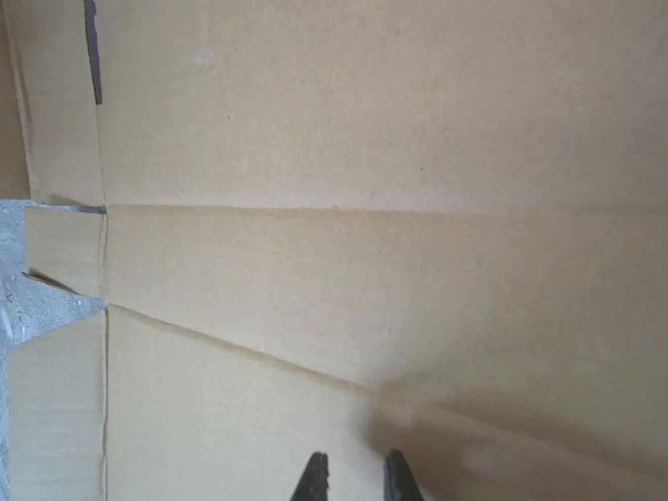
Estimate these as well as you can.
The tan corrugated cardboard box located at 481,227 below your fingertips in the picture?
no
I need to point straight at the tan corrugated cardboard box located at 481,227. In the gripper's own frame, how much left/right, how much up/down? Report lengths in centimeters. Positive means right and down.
[3.3, -5.9]
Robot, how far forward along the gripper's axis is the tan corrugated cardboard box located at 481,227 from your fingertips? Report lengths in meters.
0.019
